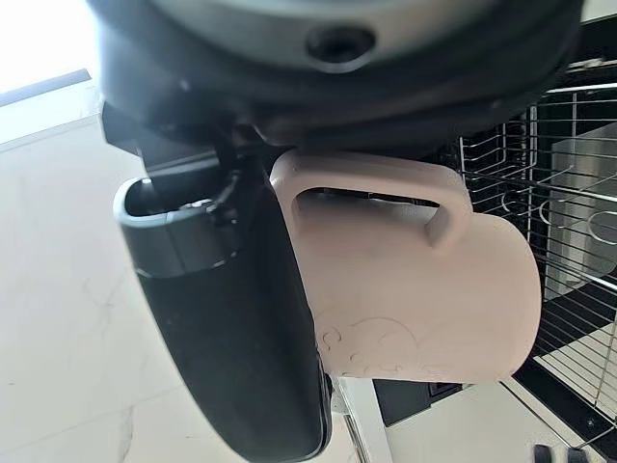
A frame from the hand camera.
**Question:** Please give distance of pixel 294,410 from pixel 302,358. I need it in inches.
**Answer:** Estimated: 0.5 in.

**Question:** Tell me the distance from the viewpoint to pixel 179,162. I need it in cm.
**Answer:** Its depth is about 5.2 cm.

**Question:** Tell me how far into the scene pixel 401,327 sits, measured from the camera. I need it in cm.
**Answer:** Its depth is about 10.6 cm.

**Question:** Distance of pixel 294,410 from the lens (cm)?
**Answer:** Depth: 6.7 cm.

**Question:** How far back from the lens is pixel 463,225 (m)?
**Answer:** Pixel 463,225 sits about 0.090 m away.

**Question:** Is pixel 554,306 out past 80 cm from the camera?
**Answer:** no

